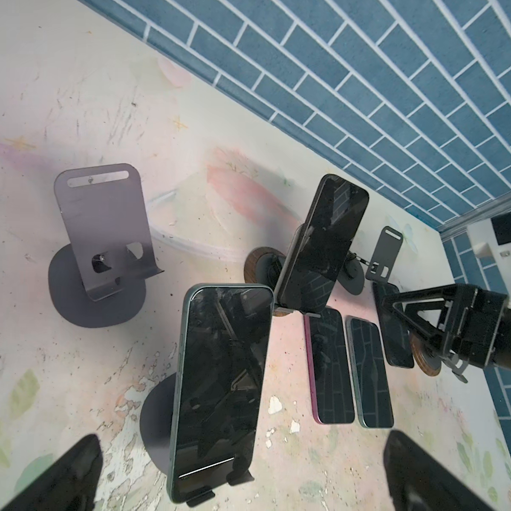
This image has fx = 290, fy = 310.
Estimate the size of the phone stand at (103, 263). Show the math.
Physical size ~ 13.6 cm
Opposite edges: (92, 167), (111, 325)
Apparent size = sqrt((111 - 92)**2 + (325 - 167)**2) = 159 px
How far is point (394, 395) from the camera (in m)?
0.465
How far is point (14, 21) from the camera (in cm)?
32.7
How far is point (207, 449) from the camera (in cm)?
20.5
